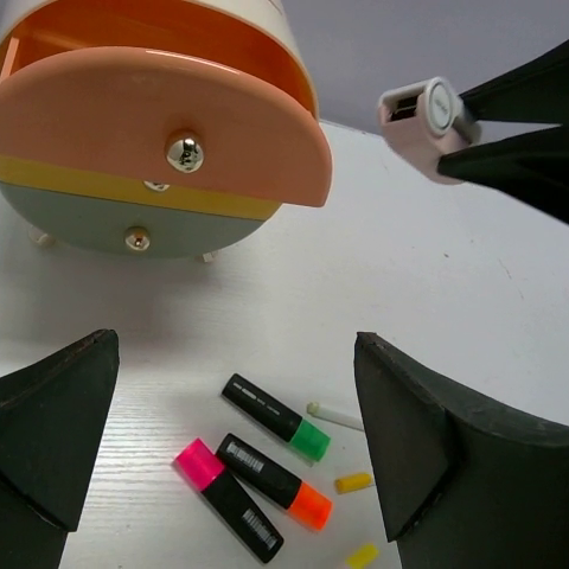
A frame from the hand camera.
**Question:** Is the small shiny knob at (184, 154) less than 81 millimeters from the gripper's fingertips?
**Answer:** no

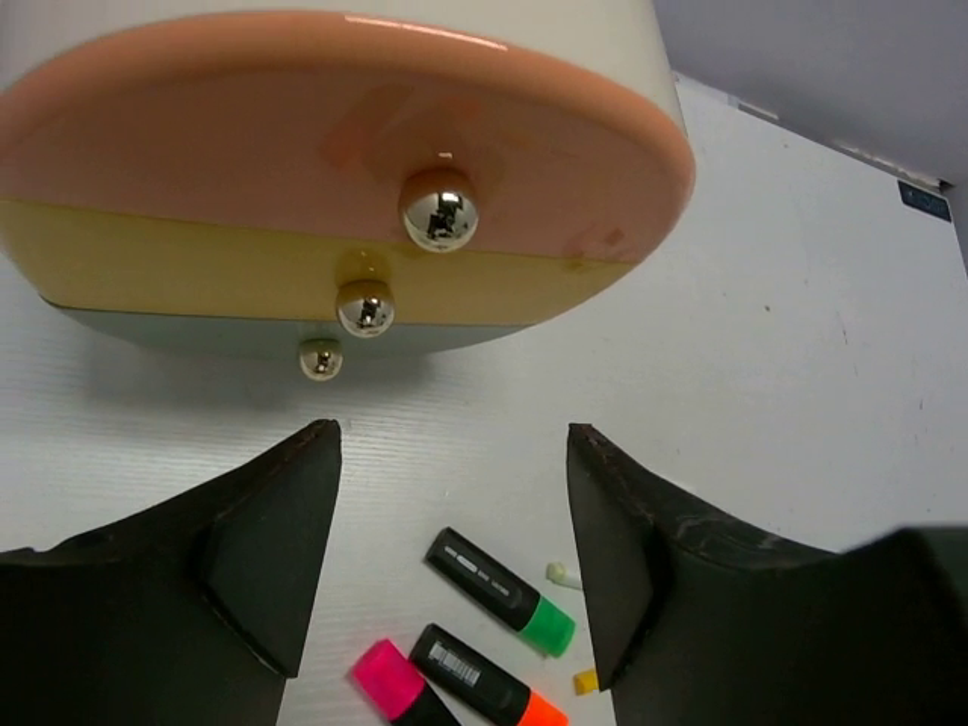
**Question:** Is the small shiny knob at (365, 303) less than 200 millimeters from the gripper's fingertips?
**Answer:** yes

